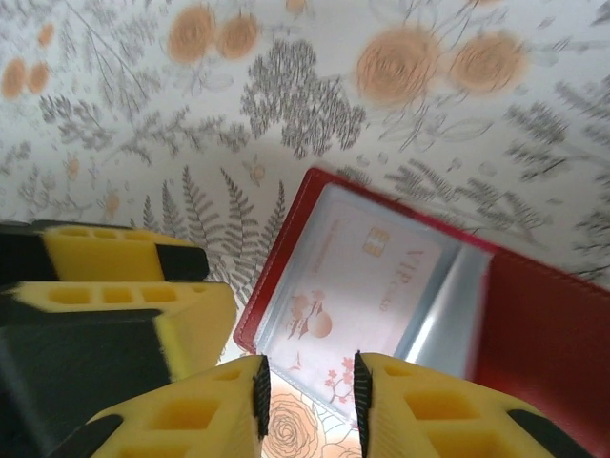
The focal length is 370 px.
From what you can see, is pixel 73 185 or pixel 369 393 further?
pixel 73 185

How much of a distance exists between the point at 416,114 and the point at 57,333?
0.17 m

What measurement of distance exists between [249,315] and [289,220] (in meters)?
0.06

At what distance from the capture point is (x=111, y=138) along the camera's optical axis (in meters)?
0.28

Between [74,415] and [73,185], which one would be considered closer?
[74,415]

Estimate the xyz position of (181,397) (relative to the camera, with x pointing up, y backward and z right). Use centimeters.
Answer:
(-3.2, -7.0, -2.4)

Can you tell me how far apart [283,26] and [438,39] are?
9.2 cm

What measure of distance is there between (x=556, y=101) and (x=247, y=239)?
0.16 meters

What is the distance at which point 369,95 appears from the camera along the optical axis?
0.626 ft

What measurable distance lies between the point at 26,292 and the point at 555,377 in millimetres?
184

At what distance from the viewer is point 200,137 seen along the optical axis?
0.24 meters

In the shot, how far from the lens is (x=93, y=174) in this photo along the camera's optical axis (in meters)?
0.28

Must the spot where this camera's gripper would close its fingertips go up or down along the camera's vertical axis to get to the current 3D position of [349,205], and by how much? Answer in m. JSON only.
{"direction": "up", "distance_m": 0.046}

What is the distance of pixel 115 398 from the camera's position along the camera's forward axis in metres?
0.10

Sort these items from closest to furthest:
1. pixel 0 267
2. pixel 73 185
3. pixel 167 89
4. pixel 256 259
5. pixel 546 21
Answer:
pixel 0 267, pixel 546 21, pixel 256 259, pixel 167 89, pixel 73 185

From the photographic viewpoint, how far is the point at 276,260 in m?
0.20

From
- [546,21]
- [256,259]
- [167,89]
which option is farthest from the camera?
[167,89]

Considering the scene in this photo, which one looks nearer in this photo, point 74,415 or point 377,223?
point 74,415

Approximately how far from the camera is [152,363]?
0.10m

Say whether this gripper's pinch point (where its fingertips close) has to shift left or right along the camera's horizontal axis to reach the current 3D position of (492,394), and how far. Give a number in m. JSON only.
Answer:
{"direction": "right", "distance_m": 0.033}

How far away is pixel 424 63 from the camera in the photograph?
7.09 inches

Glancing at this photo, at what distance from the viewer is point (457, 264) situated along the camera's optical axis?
165 millimetres

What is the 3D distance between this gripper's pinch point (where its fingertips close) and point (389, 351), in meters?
0.08

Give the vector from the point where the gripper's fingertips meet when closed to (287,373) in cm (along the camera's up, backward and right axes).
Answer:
(-3.5, -8.8, -1.1)

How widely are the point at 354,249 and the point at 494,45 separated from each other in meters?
0.11

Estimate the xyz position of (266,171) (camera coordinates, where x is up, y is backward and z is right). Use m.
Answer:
(0.033, -0.214, -0.024)

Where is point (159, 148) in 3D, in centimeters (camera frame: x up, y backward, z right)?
(5.5, -25.2, -10.1)
